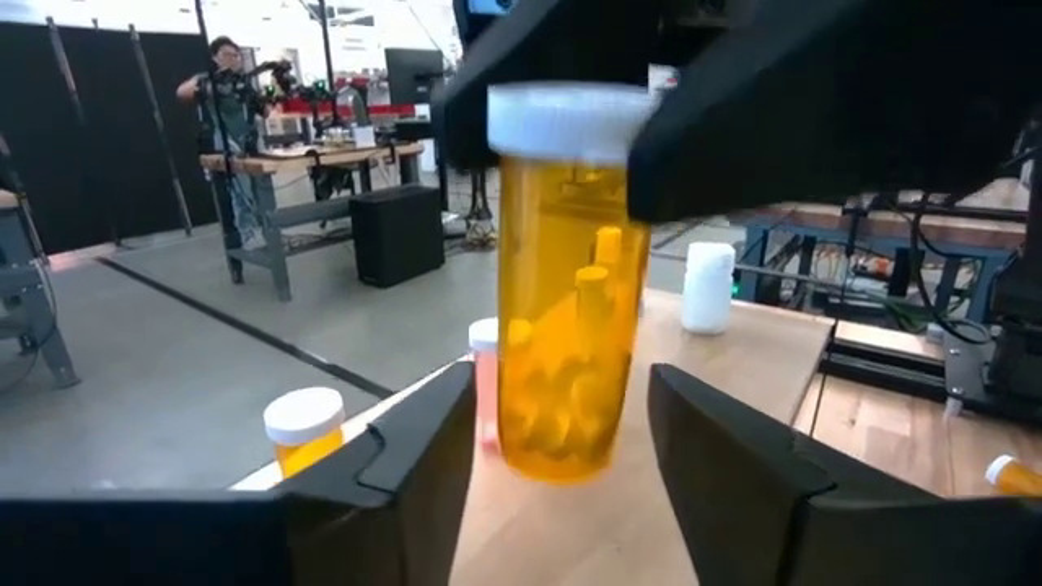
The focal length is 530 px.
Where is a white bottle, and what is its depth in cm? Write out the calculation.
Pixel: (707, 285)
Opposite edges: (704, 332), (712, 241)
Size in pixels = sqrt((712 - 704)^2 + (332 - 241)^2) = 91 px
Physical size ≈ 6.5 cm
Distance from the camera = focal length * physical size / size in pixels = 530 * 6.5 / 91 = 37.9 cm
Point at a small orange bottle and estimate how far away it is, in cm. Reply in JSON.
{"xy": [305, 427], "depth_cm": 17.7}
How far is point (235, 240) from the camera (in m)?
3.408
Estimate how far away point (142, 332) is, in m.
2.747
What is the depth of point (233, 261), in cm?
346.4
